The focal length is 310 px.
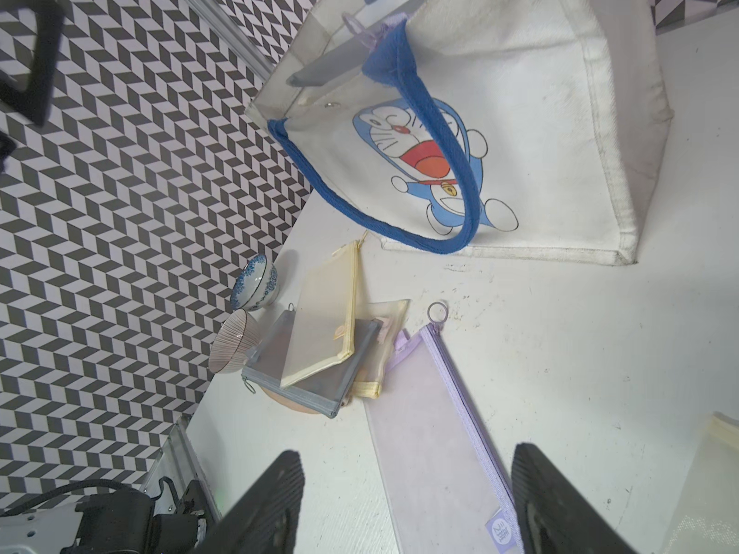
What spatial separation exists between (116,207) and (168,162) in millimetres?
118

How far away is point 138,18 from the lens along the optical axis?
578 millimetres

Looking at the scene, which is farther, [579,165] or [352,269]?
[352,269]

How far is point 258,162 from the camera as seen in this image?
72.1 centimetres

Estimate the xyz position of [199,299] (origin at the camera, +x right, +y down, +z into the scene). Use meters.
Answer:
(-0.351, 0.046, 0.664)

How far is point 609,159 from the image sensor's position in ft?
0.622

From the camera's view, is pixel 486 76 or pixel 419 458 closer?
pixel 486 76

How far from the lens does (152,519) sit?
16.26 inches

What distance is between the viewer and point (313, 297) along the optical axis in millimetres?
506

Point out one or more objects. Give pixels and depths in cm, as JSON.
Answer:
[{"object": "purple pouch", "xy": [430, 432], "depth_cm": 28.9}]

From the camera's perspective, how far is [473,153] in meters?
0.235

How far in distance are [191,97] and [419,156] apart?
1.897ft

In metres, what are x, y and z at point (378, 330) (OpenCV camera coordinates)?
(0.013, 0.066, 0.394)

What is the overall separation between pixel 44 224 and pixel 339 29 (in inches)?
20.76

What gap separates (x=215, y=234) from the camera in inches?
26.51

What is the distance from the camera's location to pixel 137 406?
613 millimetres

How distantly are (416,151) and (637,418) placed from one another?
244 millimetres

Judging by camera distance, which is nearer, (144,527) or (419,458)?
(419,458)
